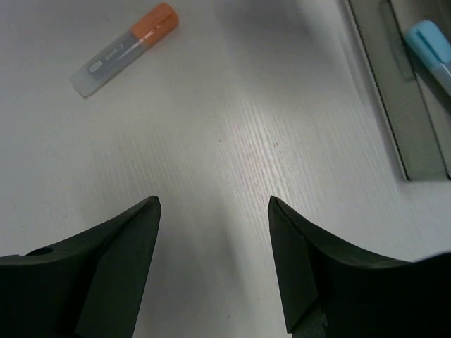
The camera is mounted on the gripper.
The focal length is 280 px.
What is the distance that the fingertips are from the orange-capped marker at 160,20?
Answer: 19.9 centimeters
tcp to the blue-capped marker at 425,38 along the approach axis, how far
Answer: 17.2 centimeters
What's the left-right separation from the fingertips to the blue-capped marker at 425,38?
Answer: 18.7 centimeters to the right
